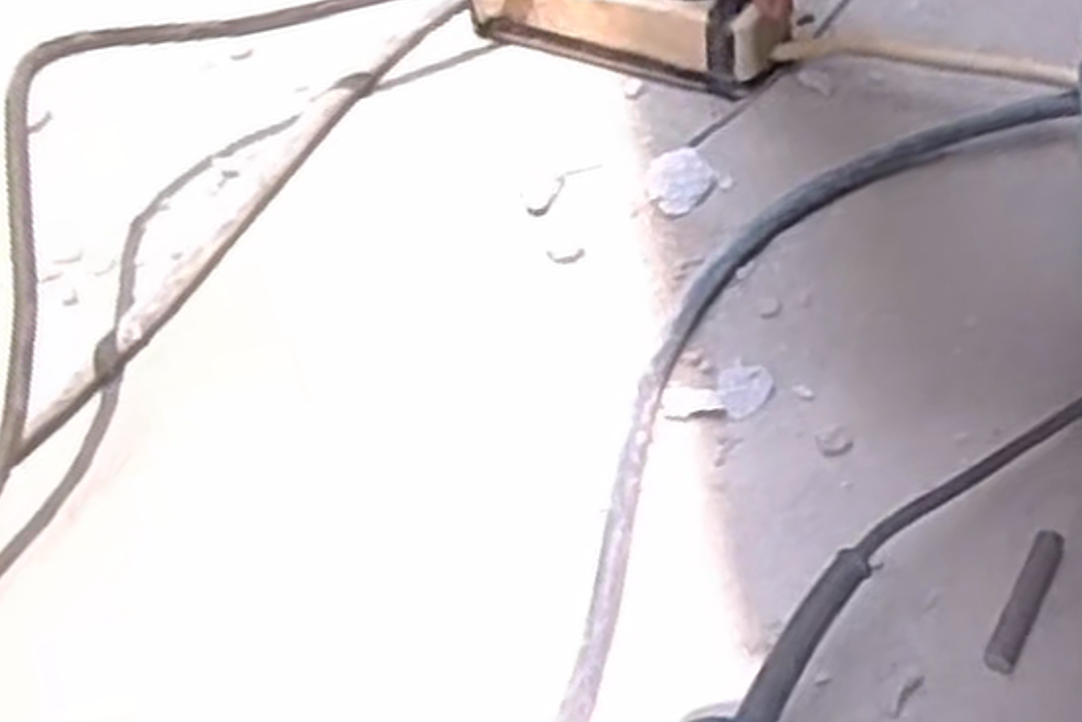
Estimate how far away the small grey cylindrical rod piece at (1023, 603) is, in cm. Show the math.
Endpoints: (1056, 532), (994, 671)
Real span ~ 5.1 cm
Apparent span = sqrt((1056 - 994)**2 + (671 - 532)**2) = 152 px
Focal length ~ 1350 px
Depth = focal length * real span / apparent span = 1350 * 5.1 / 152 = 45.3 cm
